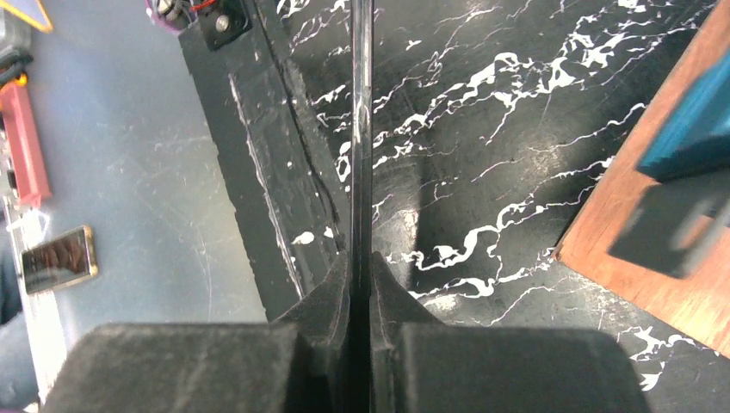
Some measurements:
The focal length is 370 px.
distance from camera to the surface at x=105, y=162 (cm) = 56.6
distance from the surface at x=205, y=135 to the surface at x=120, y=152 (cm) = 16.5
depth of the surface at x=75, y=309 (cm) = 58.0
